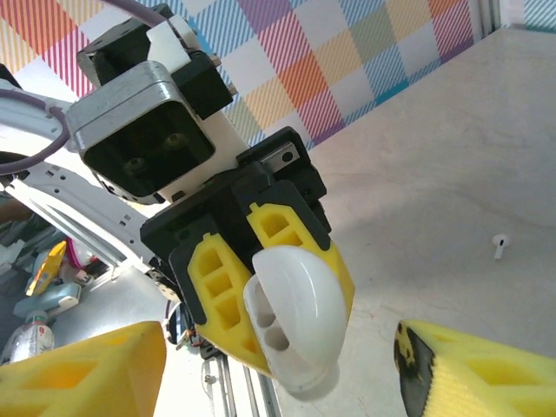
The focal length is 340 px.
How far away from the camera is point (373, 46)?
73.5 centimetres

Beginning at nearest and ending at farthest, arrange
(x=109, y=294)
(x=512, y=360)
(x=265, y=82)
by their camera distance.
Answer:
(x=512, y=360), (x=265, y=82), (x=109, y=294)

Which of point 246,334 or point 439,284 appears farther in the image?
point 439,284

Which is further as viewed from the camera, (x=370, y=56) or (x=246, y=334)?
(x=370, y=56)

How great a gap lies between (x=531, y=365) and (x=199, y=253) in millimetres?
117

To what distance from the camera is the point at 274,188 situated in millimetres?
153

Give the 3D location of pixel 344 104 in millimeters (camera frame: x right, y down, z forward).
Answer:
(163, -243, 789)

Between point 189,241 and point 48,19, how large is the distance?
63.6 centimetres

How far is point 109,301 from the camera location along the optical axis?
0.74 m

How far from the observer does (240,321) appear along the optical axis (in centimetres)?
13.7

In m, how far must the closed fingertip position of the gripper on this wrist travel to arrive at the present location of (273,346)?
0.03

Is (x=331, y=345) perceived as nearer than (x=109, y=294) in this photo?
Yes

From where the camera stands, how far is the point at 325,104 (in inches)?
30.57

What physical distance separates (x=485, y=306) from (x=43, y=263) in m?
0.87

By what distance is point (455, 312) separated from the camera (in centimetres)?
37.8

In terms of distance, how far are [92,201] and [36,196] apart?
68 mm

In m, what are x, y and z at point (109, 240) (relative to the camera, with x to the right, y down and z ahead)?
(-0.222, 0.041, 0.458)

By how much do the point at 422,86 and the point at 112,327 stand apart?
0.80 metres

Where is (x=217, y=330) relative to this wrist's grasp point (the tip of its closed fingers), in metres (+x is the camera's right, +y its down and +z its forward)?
(-0.024, 0.012, 0.041)

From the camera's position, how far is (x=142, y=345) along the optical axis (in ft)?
0.26

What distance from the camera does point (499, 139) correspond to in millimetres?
513

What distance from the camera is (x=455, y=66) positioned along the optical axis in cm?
70.4

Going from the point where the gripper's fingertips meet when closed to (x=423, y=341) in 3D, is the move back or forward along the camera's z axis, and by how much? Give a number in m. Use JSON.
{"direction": "back", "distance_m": 0.018}

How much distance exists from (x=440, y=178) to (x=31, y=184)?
55.4 cm

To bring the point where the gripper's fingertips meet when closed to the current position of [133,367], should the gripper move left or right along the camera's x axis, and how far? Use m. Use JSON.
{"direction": "left", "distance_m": 0.032}

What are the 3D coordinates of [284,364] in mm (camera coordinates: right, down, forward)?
(3, 51, 111)

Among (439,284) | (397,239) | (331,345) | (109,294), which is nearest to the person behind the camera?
(331,345)
